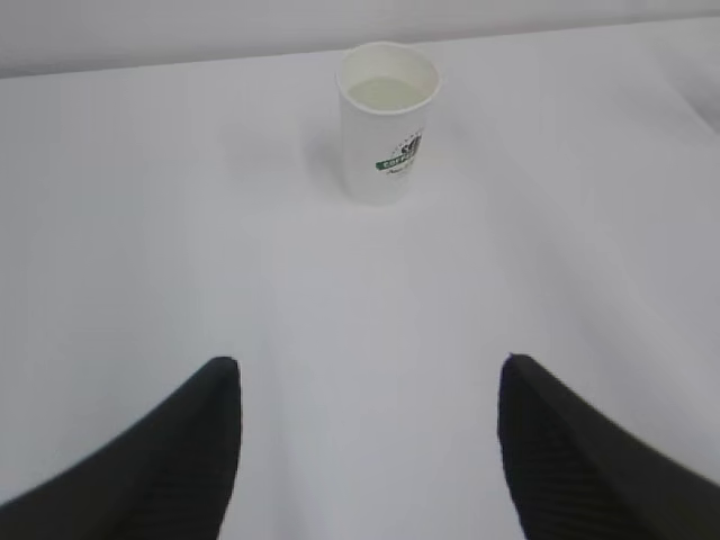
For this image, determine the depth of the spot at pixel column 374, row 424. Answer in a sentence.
It's about 380 millimeters away.
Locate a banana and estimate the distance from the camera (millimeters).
I'd need a view that shows the banana, and this one doesn't.
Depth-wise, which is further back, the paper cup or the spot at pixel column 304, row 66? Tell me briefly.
The spot at pixel column 304, row 66.
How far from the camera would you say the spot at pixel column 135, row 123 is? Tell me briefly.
About 556 millimeters.
